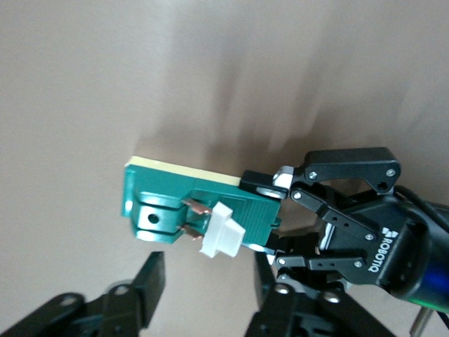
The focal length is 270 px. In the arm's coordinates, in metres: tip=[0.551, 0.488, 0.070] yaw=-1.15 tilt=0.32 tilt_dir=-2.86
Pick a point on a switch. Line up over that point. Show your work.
Switch: at (186, 203)
Spot straight below the gripper: (210, 249)
Gap right in the picture ≈ -0.018 m
Gap up in the picture ≈ 0.022 m
Picture right, in the arm's axes = (cos(yaw), sin(yaw)) = (cos(-1.15), sin(-1.15)) = (0.408, -0.913)
Picture up, in the arm's axes = (-sin(yaw), cos(yaw)) = (0.913, 0.408)
Move = gap right × picture right + gap up × picture up = -0.018 × (0.408, -0.913) + 0.022 × (0.913, 0.408) = (0.013, 0.025) m
Target = tip + move = (0.551, 0.488) + (0.013, 0.025) = (0.564, 0.513) m
Length of the move = √(0.013² + 0.025²) = 0.028 m
Lined up before moving (within 0.02 m)? 0.028 ≥ 0.02, so no
